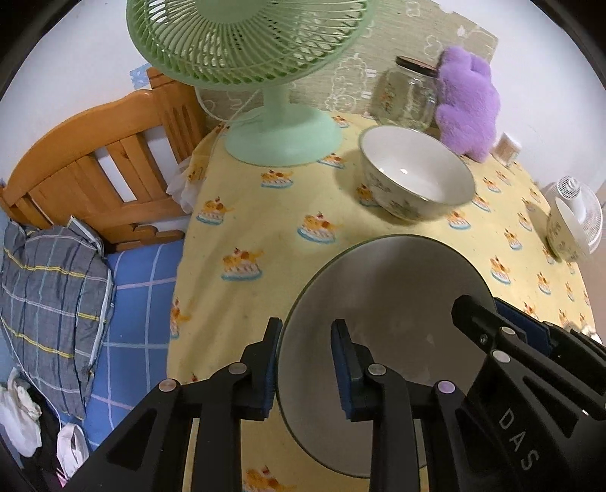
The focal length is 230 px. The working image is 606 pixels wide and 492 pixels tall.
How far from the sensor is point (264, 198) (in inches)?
9.39

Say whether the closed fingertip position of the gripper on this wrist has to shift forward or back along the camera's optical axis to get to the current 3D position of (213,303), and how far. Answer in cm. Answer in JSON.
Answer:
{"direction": "forward", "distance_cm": 4.9}

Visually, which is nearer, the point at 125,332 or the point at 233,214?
the point at 233,214

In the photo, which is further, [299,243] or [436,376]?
[299,243]

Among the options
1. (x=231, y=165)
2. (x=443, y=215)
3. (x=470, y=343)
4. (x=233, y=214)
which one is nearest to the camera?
(x=470, y=343)

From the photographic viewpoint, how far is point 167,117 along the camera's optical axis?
0.963ft

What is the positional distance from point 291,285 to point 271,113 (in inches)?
9.21

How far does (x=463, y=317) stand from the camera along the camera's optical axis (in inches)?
3.89

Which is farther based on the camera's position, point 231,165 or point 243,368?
point 231,165

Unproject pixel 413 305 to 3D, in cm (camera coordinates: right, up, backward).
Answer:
(6.5, -2.4, -12.7)

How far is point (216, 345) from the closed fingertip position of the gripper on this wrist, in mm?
82

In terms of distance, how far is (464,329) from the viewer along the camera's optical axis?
96 millimetres

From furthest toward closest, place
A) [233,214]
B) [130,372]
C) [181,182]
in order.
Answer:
[130,372]
[181,182]
[233,214]

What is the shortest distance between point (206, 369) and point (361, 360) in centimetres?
12.7

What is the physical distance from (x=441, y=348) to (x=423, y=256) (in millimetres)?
63

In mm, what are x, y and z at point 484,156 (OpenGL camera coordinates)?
(339, 203, -307)

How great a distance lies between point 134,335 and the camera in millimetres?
427

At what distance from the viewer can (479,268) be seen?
0.694 ft

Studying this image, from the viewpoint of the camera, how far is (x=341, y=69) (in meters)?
0.290

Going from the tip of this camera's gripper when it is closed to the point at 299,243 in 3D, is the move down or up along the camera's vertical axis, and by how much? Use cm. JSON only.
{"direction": "up", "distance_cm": 5.4}

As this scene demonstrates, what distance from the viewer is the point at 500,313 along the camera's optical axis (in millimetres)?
100

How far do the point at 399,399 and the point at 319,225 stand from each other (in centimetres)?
18.4

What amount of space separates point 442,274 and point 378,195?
0.110 metres

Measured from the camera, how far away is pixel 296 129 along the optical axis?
281 millimetres

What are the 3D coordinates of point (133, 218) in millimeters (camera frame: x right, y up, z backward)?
(-484, 129, -514)

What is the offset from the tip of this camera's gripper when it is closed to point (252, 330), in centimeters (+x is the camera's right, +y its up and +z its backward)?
(-4.1, -1.7, -4.2)

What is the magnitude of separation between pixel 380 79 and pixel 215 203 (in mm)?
359
